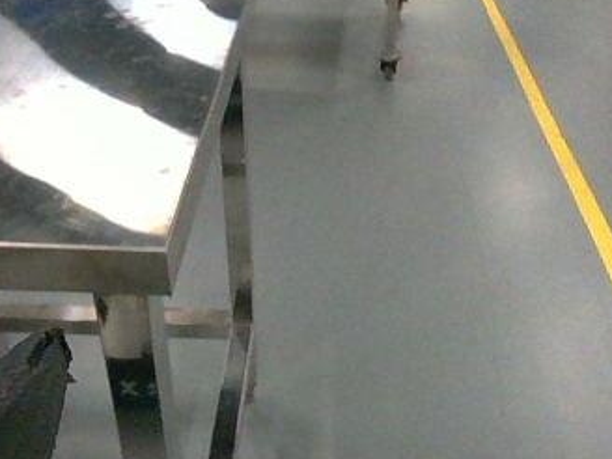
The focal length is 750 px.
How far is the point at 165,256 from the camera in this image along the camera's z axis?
0.48m

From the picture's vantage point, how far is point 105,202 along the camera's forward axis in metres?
0.53

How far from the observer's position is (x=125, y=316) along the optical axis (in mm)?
519

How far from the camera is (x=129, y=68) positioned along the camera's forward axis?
2.435 feet

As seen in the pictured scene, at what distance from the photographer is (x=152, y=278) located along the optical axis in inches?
19.36

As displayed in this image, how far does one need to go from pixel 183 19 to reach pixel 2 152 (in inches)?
13.58

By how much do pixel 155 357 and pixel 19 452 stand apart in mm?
468

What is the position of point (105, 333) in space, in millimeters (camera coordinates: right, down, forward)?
(-140, 72, 528)

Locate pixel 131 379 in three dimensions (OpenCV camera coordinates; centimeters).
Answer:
(-12.7, 10.9, 55.2)

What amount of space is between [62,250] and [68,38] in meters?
0.42

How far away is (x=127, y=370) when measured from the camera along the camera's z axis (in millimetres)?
547

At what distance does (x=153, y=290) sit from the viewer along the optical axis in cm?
49.7

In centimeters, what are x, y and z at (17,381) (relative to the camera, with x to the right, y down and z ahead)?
(-3.2, 1.7, 8.5)

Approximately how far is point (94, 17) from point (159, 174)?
0.40 metres

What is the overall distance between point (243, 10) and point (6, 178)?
426 mm

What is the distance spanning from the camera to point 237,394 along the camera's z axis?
3.878 feet

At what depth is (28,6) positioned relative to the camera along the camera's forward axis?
0.91m
